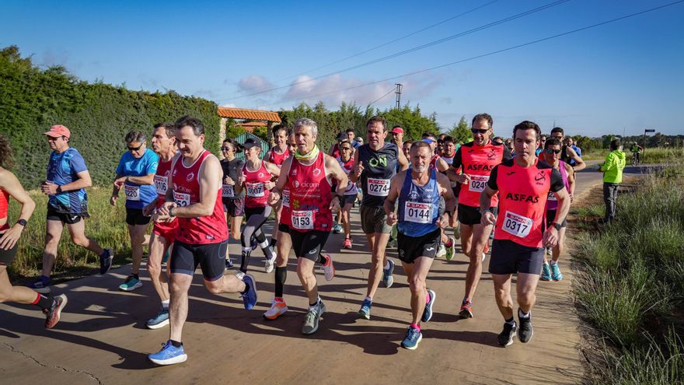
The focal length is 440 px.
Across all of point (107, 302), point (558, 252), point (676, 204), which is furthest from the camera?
point (676, 204)

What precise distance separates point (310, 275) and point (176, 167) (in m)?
1.66

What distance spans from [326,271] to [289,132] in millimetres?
3406

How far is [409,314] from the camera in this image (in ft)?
16.4

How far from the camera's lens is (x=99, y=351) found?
400 cm

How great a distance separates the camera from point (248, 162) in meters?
6.52

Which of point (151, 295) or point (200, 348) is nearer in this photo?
point (200, 348)

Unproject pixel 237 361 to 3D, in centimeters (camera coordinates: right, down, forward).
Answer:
(-90, 146, 385)

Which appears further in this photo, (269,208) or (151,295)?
(269,208)

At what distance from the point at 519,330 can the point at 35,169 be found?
13465 mm

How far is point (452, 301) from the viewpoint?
5.47 metres

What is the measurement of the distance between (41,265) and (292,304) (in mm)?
3929

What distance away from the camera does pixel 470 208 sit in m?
5.41

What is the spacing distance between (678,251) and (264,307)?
6142 millimetres

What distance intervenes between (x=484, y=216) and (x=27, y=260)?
6337 millimetres

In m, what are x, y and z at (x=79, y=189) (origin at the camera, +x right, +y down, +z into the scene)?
(-3.32, -0.04, 5.62)

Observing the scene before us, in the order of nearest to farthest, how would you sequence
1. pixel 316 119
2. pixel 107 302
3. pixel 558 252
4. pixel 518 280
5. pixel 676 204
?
pixel 518 280 < pixel 107 302 < pixel 558 252 < pixel 676 204 < pixel 316 119

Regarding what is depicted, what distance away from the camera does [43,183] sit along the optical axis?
17.8 ft

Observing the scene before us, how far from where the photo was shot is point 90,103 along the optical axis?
550 inches

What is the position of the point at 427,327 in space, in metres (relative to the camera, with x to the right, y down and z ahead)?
(0.89, 1.41, 4.64)

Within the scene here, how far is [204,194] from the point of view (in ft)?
12.5

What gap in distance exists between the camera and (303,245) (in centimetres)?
449
